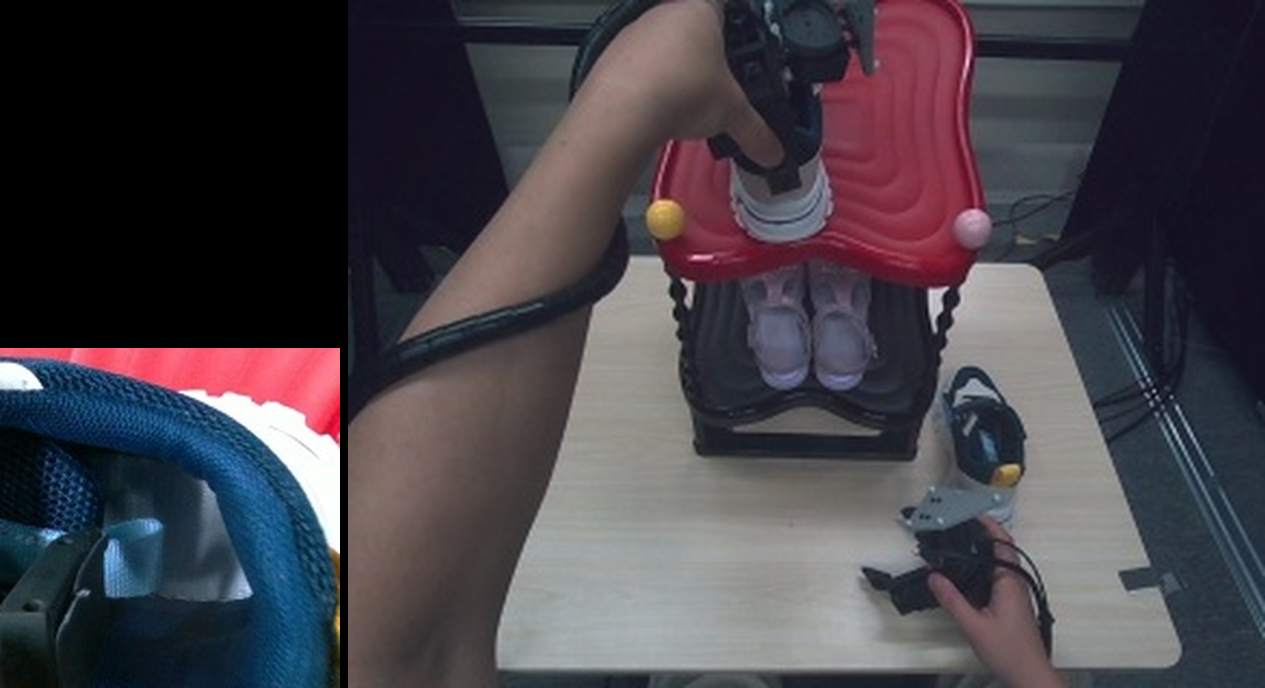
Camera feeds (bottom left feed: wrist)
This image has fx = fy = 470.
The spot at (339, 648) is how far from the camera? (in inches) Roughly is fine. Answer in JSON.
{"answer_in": 3}
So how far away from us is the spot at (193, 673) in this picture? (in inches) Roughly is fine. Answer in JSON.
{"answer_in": 4}
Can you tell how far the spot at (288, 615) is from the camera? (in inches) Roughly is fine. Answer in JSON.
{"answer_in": 3}
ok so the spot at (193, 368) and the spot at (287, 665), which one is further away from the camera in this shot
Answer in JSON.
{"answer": "spot at (193, 368)"}
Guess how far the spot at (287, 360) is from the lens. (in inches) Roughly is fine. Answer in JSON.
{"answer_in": 7}
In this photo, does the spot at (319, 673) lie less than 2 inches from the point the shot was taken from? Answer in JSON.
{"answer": false}
